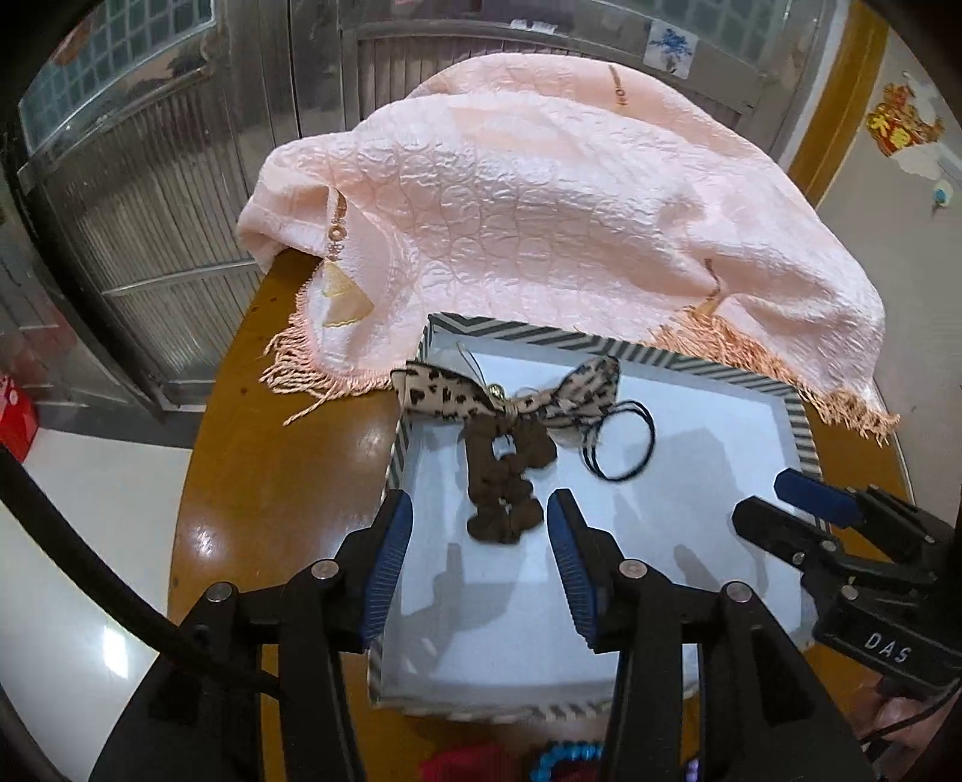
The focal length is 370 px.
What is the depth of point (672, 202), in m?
0.251
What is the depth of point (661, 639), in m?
0.054
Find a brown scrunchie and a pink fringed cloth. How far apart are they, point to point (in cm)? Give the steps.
Brown scrunchie: pixel (504, 481), depth ≈ 19.2 cm
Pink fringed cloth: pixel (540, 198), depth ≈ 22.9 cm
Difference across the image ≈ 18.7 cm
Depth difference = 22.9 - 19.2 = 3.7 cm
Distance = sqrt(difference across the image^2 + depth difference^2) = sqrt(18.7^2 + 3.7^2) = 19.1 cm
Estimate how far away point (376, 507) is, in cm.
20.7
